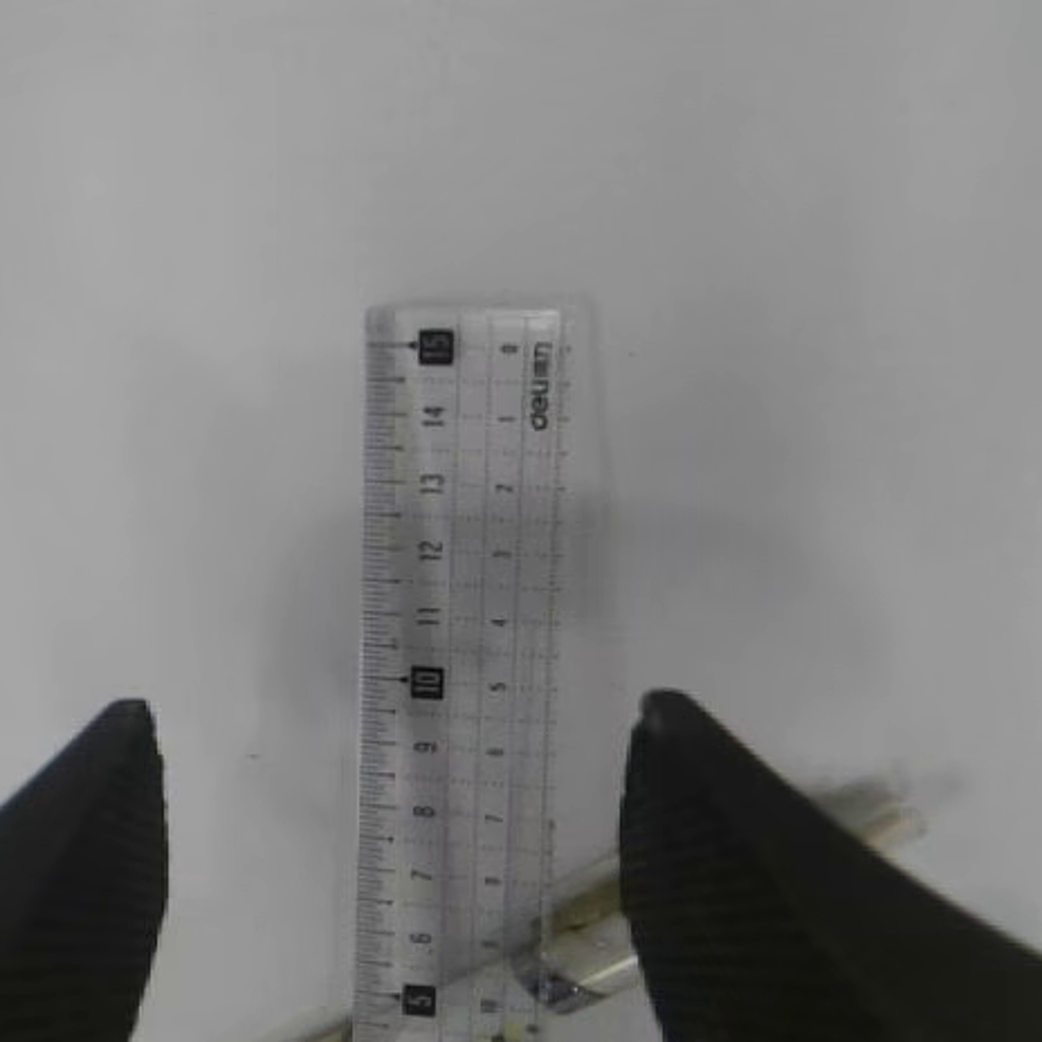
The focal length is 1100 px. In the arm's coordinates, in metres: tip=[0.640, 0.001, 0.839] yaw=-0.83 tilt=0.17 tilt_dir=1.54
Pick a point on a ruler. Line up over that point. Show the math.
Ruler: at (468, 382)
Spot straight below the gripper: (420, 569)
Error right in the image ≈ 0.007 m
Error up in the image ≈ 0.028 m
Image right, in the arm's axes = (cos(yaw), sin(yaw)) = (cos(-0.83), sin(-0.83)) = (0.675, -0.738)
Image up, in the arm's axes = (-sin(yaw), cos(yaw)) = (0.738, 0.675)
Move = error right · image right + error up · image up = 0.007 · (0.675, -0.738) + 0.028 · (0.738, 0.675) = (0.025, 0.014) m
New position = tip + move = (0.640, 0.001) + (0.025, 0.014) = (0.665, 0.015) m
Length of the move = √(0.025² + 0.014²) = 0.029 m
Already lined up (within 0.02 m)? 0.029 ≥ 0.02, so no
